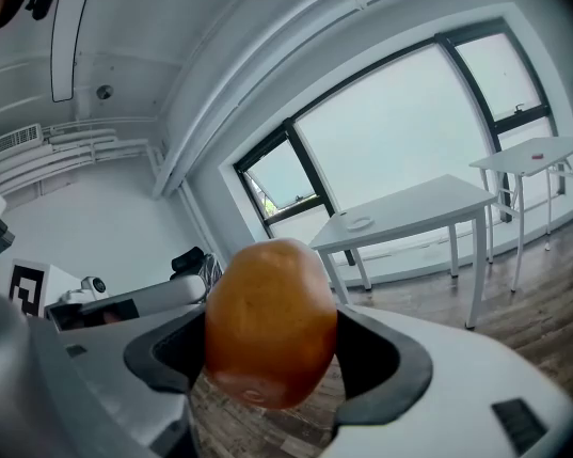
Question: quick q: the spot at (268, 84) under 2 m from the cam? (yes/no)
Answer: Yes

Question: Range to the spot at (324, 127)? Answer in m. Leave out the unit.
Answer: 1.36

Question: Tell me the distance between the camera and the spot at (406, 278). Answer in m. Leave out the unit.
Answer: 1.23

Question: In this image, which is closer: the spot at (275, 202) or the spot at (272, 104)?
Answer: spot at (272, 104)

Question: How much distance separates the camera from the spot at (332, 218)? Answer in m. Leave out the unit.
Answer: 1.22

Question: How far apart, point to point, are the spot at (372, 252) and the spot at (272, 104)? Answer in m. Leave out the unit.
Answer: 1.75

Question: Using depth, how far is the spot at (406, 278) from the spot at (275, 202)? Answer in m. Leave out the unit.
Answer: 1.63

